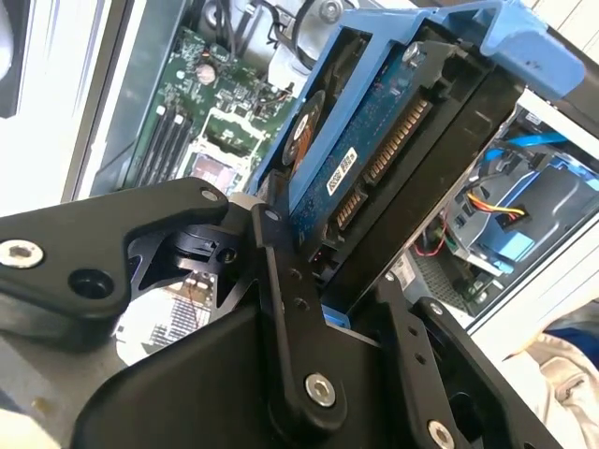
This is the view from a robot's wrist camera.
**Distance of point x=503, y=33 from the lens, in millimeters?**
74 mm

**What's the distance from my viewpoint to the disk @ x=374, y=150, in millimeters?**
98 mm

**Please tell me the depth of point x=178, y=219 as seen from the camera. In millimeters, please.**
92 mm

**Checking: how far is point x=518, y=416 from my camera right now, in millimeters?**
86 mm

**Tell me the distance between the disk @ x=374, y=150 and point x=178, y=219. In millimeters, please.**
54 mm

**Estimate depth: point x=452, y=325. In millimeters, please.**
113 mm

